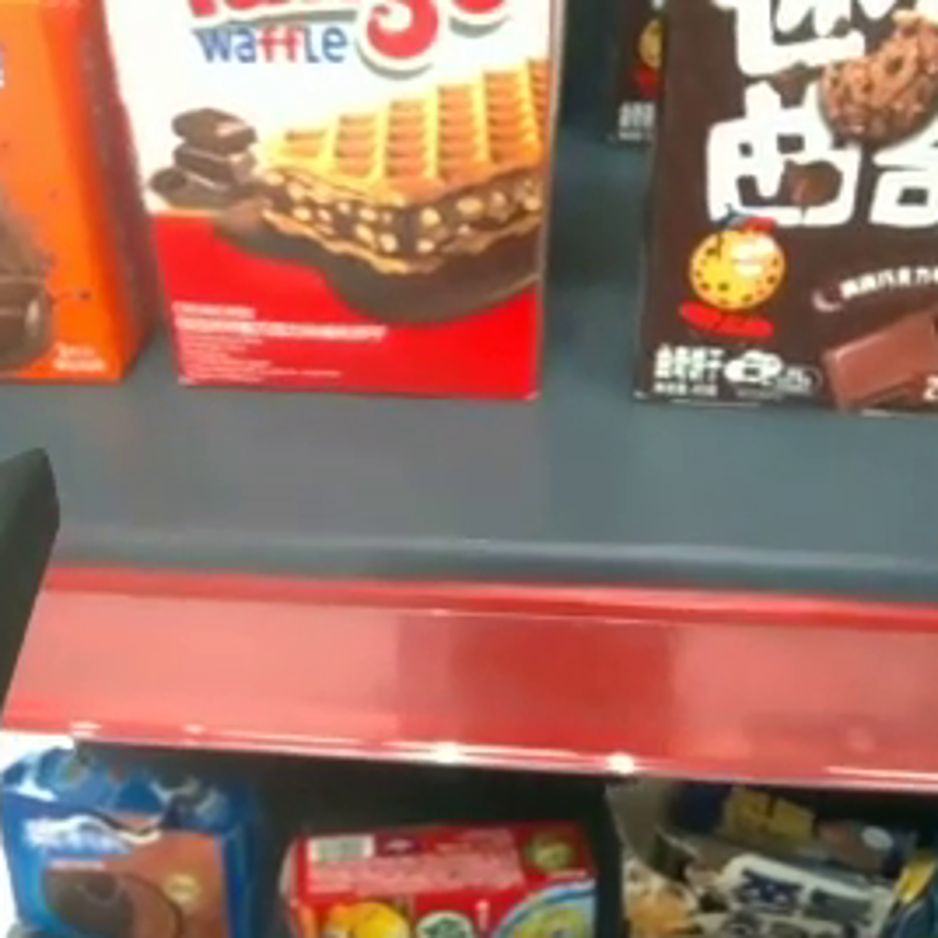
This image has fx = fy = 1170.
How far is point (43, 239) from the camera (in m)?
0.289
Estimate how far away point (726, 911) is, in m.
0.527
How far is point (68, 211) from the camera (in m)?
0.284
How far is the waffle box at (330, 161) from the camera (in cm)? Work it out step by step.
Physical size ≈ 9.7 cm
Edges: (134, 161), (551, 161)
Size in pixels = 551 - 134 = 417 px
Depth = focal length · physical size / size in pixels = 1170 · 9.7 / 417 = 27.2 cm
